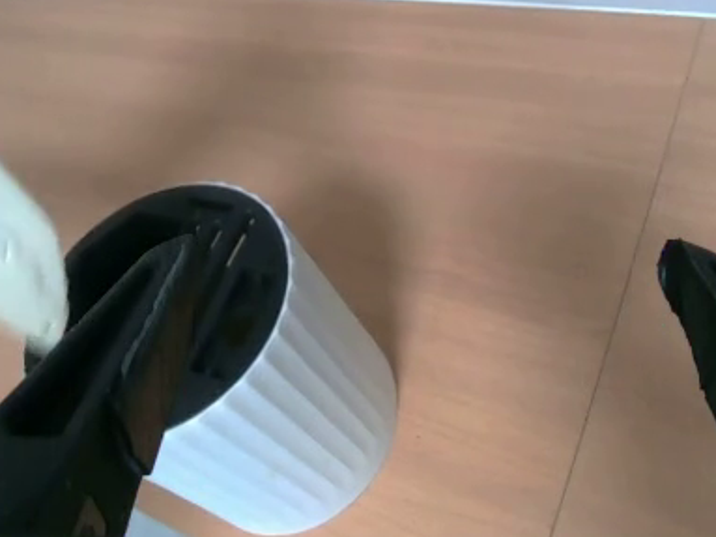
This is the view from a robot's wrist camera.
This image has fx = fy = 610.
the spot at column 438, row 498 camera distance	0.39 m
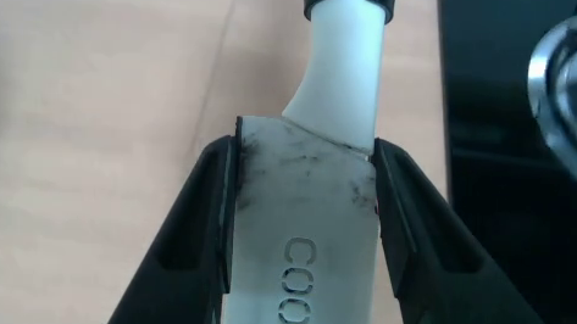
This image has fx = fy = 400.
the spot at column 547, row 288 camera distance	0.26 m
